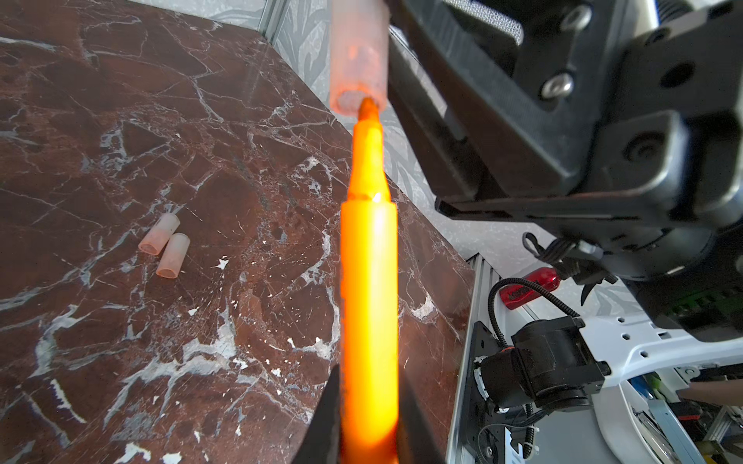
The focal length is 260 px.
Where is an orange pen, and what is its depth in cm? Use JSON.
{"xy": [367, 210], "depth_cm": 6.3}
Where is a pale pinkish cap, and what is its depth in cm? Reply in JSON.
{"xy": [156, 239], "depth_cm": 22.4}
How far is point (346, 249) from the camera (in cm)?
6.4
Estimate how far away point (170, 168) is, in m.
0.281
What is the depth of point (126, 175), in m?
0.250
